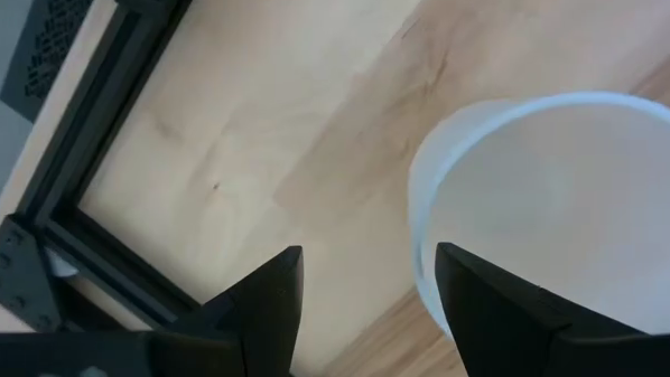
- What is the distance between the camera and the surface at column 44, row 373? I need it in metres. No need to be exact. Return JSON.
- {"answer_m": 0.04}
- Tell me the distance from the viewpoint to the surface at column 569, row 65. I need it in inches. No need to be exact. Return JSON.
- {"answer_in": 7}
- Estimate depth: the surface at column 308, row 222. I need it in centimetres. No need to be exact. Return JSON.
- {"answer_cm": 22}
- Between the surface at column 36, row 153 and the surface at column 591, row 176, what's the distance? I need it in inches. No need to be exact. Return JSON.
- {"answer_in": 12}
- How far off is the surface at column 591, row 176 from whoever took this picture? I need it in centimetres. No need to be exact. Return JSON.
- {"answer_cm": 17}
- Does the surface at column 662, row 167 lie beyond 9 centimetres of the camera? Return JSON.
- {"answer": true}
